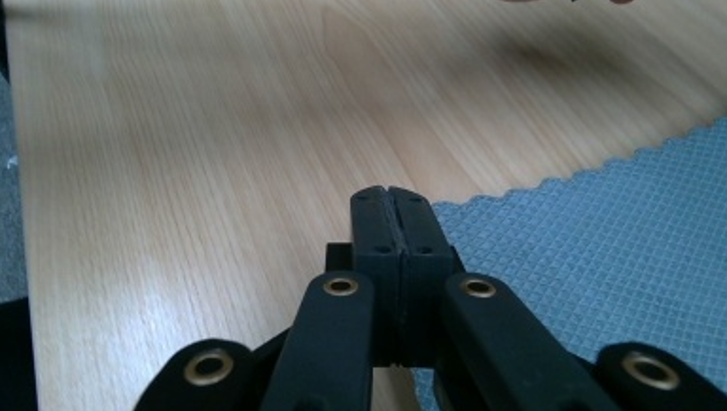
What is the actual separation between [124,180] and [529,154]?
0.154 metres

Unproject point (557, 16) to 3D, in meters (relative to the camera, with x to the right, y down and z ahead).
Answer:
(0.101, -0.099, 0.217)

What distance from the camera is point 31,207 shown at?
13.5cm

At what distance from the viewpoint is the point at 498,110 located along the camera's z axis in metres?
0.178

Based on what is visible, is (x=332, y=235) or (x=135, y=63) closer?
(x=332, y=235)

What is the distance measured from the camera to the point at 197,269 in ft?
0.425

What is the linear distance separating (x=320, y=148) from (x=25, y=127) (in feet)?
0.366

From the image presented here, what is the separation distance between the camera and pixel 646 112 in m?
0.186

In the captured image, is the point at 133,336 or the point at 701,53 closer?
the point at 133,336

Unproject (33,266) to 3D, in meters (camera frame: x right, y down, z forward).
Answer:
(-0.104, 0.019, 0.125)

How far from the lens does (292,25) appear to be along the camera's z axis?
0.194m

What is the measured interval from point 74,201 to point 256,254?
0.066 meters

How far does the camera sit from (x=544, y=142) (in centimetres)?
17.2

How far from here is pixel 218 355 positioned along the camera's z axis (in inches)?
2.33

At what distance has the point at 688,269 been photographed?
14.7cm

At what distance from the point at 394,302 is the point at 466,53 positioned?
0.152 meters

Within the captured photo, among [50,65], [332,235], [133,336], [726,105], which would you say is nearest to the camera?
[133,336]

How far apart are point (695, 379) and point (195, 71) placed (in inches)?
7.22

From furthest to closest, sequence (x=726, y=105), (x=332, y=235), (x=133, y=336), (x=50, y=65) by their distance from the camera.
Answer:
(x=726, y=105), (x=50, y=65), (x=332, y=235), (x=133, y=336)

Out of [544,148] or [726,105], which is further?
[726,105]

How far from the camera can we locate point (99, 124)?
6.07 inches

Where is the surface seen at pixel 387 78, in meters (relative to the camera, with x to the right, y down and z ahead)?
(0.010, -0.056, 0.181)

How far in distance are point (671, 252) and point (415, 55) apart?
129 millimetres
